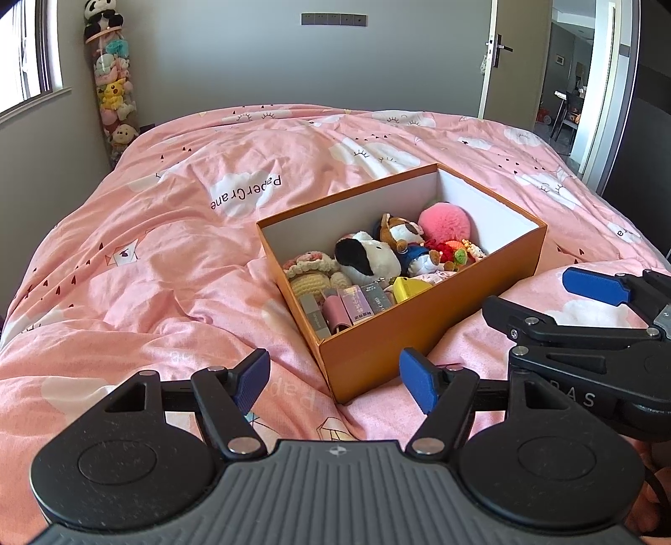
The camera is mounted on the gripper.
Which is the closer of the two, the point at 266,419 or the pink pompom near 445,224?
point at 266,419
I'm trying to tell which is farther from the camera, the point at 477,307 or the point at 144,477.
point at 477,307
Tell me whether the rectangular orange cardboard box near 402,335 is closer to the camera than the point at 93,211.
yes
Tell me which of the point at 114,106 and the point at 529,73 is more distant from the lens.
point at 529,73
I want to know how far the pink pompom near 445,224 is from the rectangular orange cardboard box near 402,335. [m] Leave out the unit.
0.216
Estimate depth: the point at 527,451. [m] Leave out the unit.
0.051
Distance between the point at 527,451 and the point at 93,211 please
[m] Leave out the unit.
0.805
